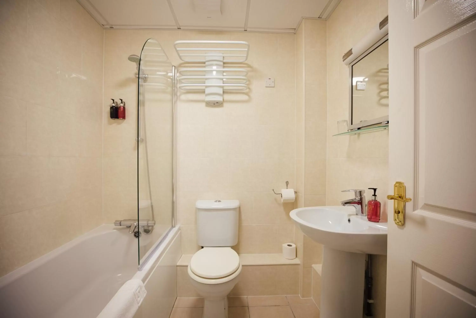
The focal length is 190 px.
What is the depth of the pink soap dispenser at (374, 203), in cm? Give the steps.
Edge pixels: (373, 187), (373, 222)
True span ≈ 18.0 cm
Span in the image = 222 − 187 = 35 px
Depth = focal length × true span ÷ span in the image = 190 × 18.0 ÷ 35 = 97.7 cm
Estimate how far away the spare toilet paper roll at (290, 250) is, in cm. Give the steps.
Edge pixels: (289, 242), (289, 259)
True span ≈ 15.2 cm
Span in the image = 259 − 242 = 17 px
Depth = focal length × true span ÷ span in the image = 190 × 15.2 ÷ 17 = 169.9 cm
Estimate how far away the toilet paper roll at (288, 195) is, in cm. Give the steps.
Edge pixels: (281, 195), (295, 195)
True span ≈ 12.6 cm
Span in the image = 295 − 281 = 14 px
Depth = focal length × true span ÷ span in the image = 190 × 12.6 ÷ 14 = 171.0 cm
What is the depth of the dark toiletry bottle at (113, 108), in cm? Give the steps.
Edge pixels: (113, 99), (113, 119)
True span ≈ 17.6 cm
Span in the image = 119 − 99 = 20 px
Depth = focal length × true span ÷ span in the image = 190 × 17.6 ÷ 20 = 167.2 cm
